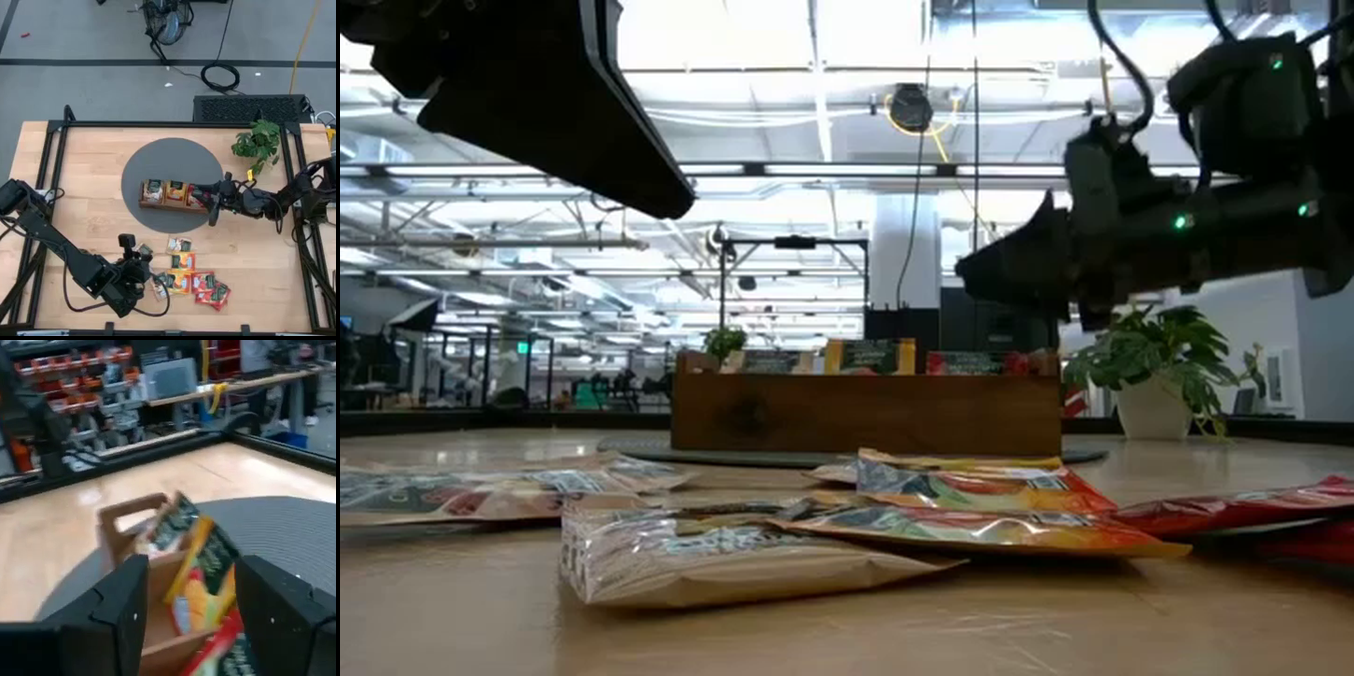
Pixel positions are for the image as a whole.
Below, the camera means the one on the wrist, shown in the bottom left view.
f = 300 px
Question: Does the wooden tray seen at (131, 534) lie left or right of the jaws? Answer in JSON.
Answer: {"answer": "left"}

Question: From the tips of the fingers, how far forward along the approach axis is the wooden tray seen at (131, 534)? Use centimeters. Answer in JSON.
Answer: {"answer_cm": 16.9}

